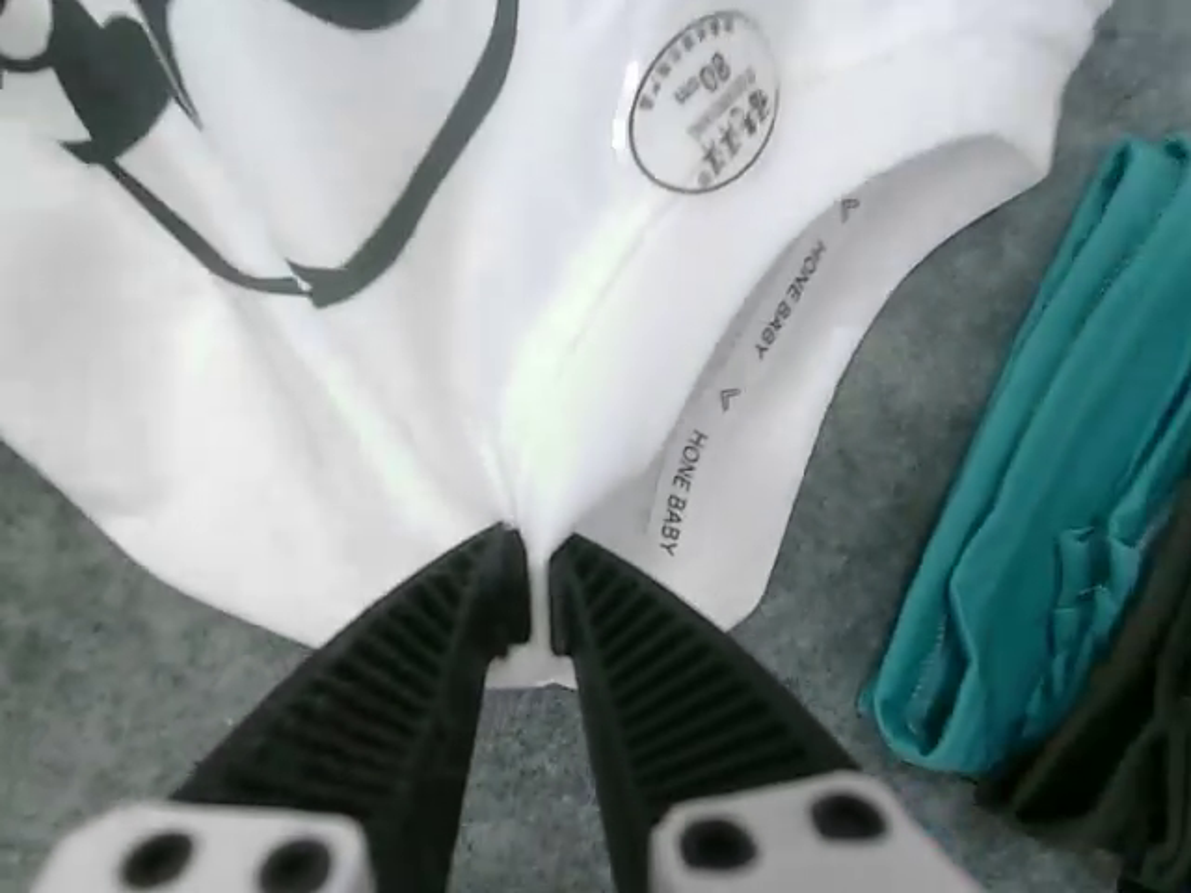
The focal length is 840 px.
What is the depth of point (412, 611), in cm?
10.7
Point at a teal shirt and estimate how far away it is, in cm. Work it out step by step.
Position in the image: (1072, 469)
Endpoints: (982, 422), (1168, 502)
Apparent size = sqrt((1168 - 982)**2 + (502 - 422)**2) = 202 px
Actual size ~ 4.5 cm
Distance = focal length * actual size / apparent size = 840 * 4.5 / 202 = 18.7 cm
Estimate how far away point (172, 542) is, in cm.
16.9
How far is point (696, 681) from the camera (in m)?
0.097
